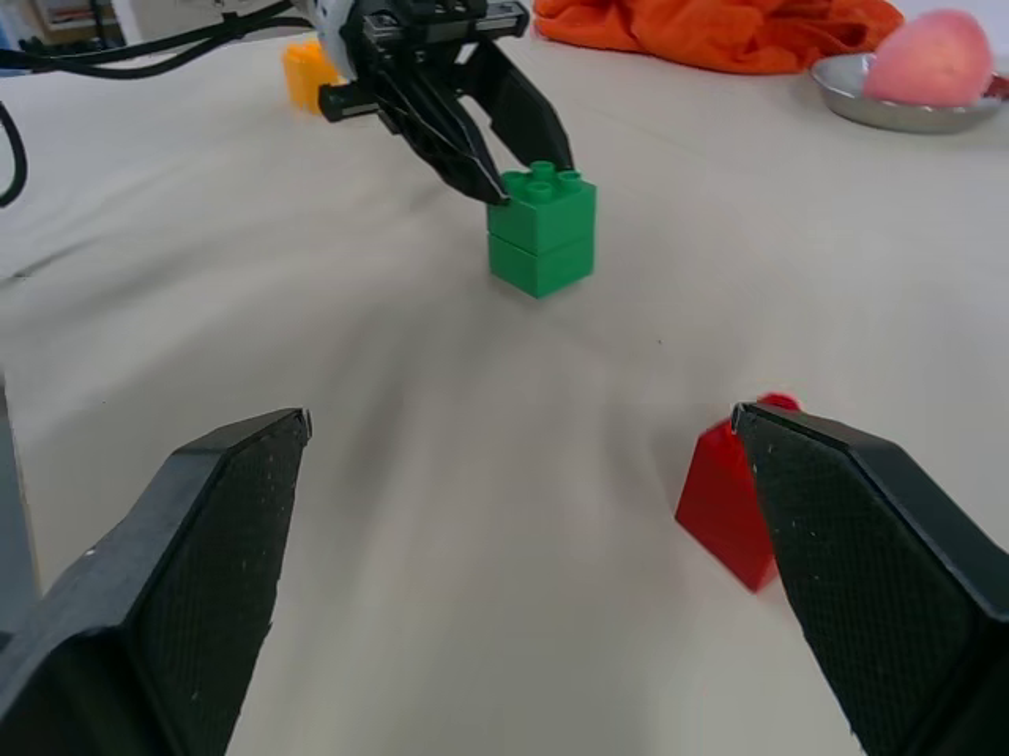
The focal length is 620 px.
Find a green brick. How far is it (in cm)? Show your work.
Pixel: (547, 213)
Endpoints: (489, 208), (595, 208)
Size in pixels = 595 − 489 = 106 px
Real size ≈ 4.5 cm
Depth = focal length × real size / size in pixels = 620 × 4.5 / 106 = 26.3 cm
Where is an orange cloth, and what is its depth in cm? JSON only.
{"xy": [719, 35], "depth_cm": 54.6}
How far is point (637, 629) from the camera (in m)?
0.161
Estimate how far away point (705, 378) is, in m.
0.234
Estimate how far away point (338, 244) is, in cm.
31.8
